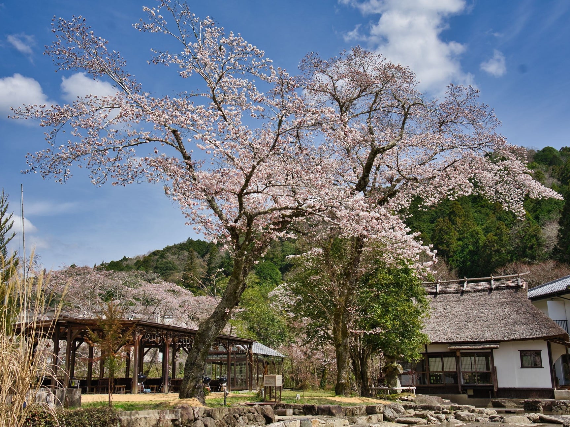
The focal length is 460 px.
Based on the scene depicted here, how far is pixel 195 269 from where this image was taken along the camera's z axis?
113 feet

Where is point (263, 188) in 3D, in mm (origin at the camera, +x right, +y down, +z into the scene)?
(-458, -521, 9659)

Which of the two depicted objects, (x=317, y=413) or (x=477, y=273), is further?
(x=477, y=273)

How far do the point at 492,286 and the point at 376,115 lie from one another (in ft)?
33.7

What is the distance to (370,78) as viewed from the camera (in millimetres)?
13067

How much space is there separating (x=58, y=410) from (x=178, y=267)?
32727mm

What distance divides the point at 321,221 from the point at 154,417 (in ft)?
20.4

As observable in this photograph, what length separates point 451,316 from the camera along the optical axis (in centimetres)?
1913

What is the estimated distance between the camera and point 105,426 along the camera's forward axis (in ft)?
21.1

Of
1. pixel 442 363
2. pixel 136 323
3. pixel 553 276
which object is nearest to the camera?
pixel 136 323

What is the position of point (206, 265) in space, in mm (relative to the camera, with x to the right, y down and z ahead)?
(-6592, 4393, 38896)

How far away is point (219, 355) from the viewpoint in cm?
2257

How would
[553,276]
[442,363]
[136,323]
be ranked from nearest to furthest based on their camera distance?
[136,323], [442,363], [553,276]

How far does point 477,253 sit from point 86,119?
28692 mm

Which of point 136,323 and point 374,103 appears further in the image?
point 374,103

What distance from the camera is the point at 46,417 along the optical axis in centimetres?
555

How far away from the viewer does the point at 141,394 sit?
1140 centimetres

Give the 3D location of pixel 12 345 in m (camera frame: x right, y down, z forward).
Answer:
(-1.94, 0.94, 3.27)

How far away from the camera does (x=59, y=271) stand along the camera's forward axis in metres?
22.4

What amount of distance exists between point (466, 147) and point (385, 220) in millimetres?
4257

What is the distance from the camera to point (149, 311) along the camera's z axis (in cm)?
2366

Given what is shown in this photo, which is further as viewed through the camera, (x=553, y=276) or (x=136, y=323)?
(x=553, y=276)

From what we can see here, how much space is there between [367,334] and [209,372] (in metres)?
16.3
